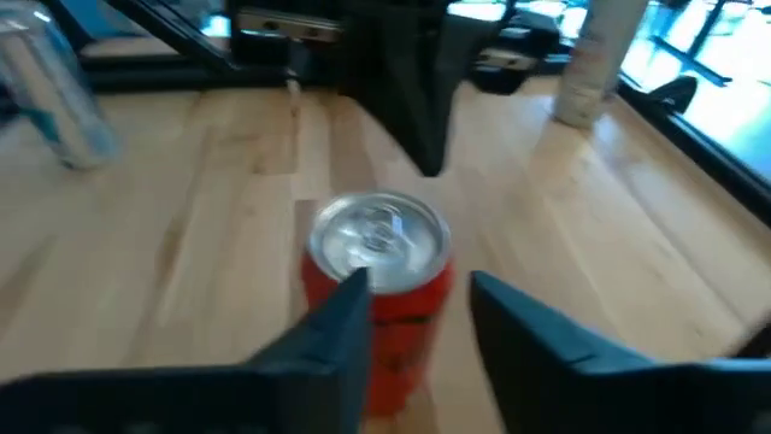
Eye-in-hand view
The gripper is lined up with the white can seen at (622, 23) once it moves 20.7 centimetres right and 9.9 centimetres up.
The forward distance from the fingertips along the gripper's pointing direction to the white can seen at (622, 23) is 31.4 centimetres.
